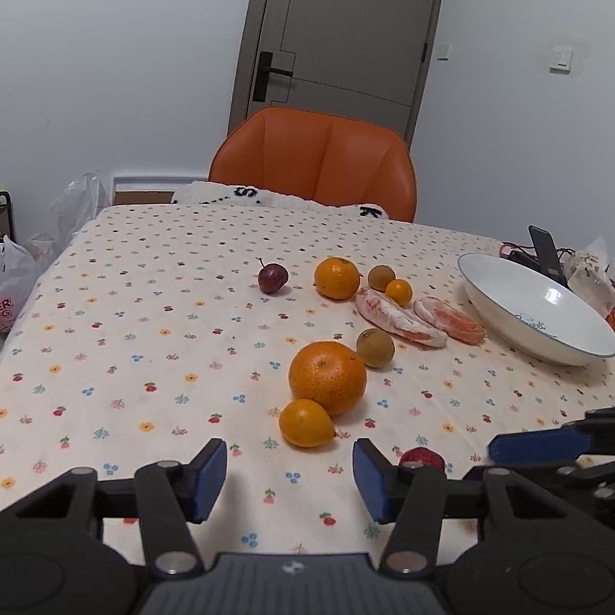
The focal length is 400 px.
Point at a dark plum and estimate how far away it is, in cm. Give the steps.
Location: (272, 278)
Edge pixels: (271, 294), (274, 262)
Size in the image = sqrt((274 - 271)^2 + (294 - 262)^2) = 32 px
True size ≈ 2.8 cm
Depth = focal length * true size / size in the image = 400 * 2.8 / 32 = 35.0 cm
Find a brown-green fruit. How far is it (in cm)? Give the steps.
Location: (376, 347)
Edge pixels: (357, 338), (393, 359)
Size in the image = sqrt((393 - 357)^2 + (359 - 338)^2) = 42 px
True size ≈ 2.9 cm
Depth = focal length * true size / size in the image = 400 * 2.9 / 42 = 27.6 cm
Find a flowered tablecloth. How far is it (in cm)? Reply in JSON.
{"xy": [127, 328], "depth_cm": 26.3}
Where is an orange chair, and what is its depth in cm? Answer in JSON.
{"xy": [317, 159], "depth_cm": 87.0}
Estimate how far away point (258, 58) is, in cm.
132.2
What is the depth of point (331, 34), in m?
1.310
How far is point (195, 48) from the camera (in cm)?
124.1
